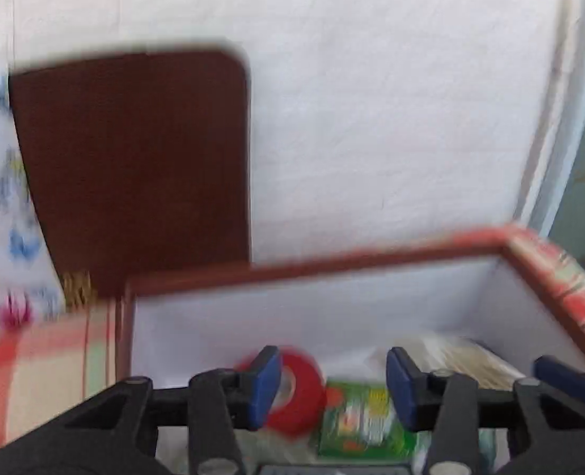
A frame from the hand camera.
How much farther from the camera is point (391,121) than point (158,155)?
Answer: By about 100 mm.
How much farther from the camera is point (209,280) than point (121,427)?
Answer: By about 166 mm.
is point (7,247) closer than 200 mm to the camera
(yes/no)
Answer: no
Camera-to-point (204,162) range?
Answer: Approximately 343 mm.
